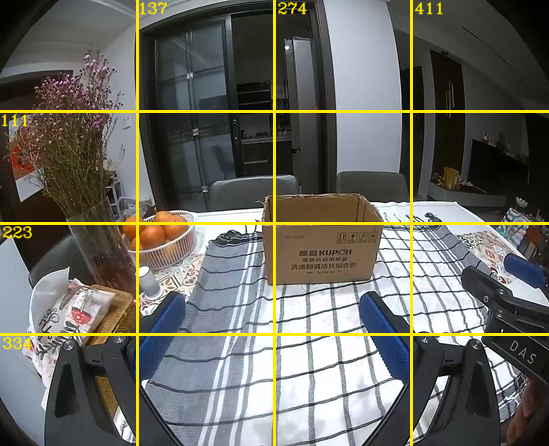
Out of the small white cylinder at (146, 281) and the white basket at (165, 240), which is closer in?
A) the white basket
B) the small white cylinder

B

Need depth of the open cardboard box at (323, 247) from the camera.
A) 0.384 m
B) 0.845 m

A

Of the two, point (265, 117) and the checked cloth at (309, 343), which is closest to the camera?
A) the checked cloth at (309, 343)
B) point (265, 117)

A

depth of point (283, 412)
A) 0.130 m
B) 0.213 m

B

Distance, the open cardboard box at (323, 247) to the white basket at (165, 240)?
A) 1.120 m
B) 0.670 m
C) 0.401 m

C

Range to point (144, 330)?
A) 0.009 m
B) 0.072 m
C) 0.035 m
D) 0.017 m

B

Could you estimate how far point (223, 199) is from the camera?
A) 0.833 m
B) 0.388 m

A

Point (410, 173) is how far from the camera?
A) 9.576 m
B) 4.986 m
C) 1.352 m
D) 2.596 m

D

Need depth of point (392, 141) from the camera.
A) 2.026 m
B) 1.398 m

B

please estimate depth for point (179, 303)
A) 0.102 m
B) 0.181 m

A

